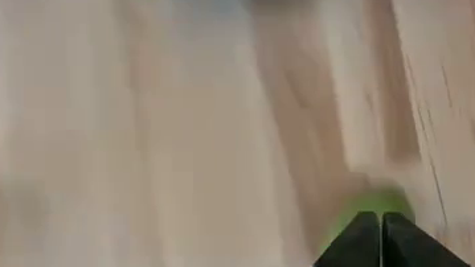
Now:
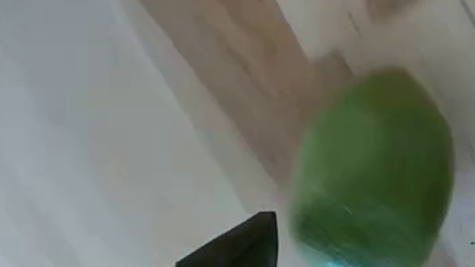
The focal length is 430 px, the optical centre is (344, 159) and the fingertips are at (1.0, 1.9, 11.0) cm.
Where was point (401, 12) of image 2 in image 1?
[403, 165]
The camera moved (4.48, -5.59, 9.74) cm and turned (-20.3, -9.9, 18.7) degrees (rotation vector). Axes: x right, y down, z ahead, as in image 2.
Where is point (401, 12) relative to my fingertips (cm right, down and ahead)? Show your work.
In image 1: (403, 165)
Lens distortion: small
Without the rotation = (403, 165) rotated by (20.3, 9.9, -18.7) degrees = (460, -29)
Disparity in x = 460 − 401 = 59 px
Pixels from centre = 460 − 344 = 116 px
Depth = (focal length × move right − pixels from centre × move ahead) / disparity = (430 × 4.48 − 116 × 9.74) / 59 = (1926.4 − 1129.84) / 59 = 796.56 / 59 = 13.5 cm
Right of the camera = (x − centre x) × depth / focal length = (401 − 344) × 13.5 / 430 = 1.8 cm
Down from the camera = (y − centre y) × depth / focal length = (12 − 159) × 13.5 / 430 = -4.6 cm
Offset = (right, down, depth) − fingertips = (1.8, -4.6, 13.5) − (1.0, 1.9, 11.0) = (0.8, -6.5, 2.5) cm
Would the fingertips close on that exact spot? no
